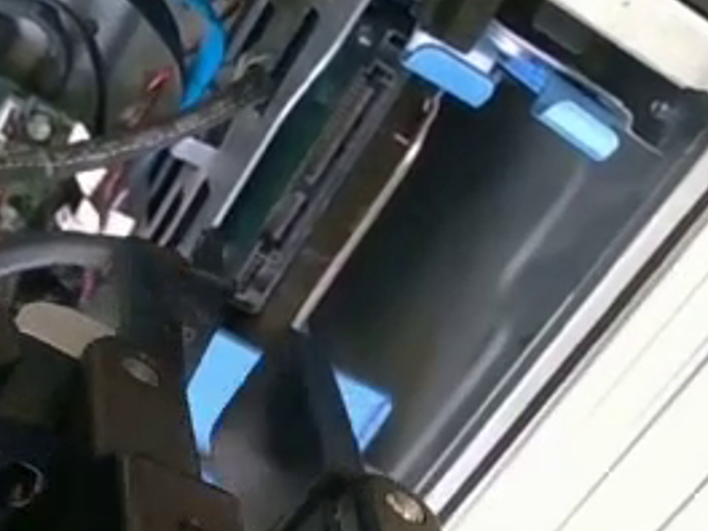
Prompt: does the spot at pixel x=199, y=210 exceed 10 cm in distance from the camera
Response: Yes.

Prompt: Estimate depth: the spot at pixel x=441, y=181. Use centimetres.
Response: 30.6 cm.

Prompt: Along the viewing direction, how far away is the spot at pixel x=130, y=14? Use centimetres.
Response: 32.9 cm.

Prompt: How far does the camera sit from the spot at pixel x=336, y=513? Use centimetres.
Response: 12.7 cm.

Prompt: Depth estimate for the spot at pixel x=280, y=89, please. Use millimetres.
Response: 223 mm.

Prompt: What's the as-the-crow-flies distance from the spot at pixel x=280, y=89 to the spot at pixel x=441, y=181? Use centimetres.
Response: 9.3 cm.

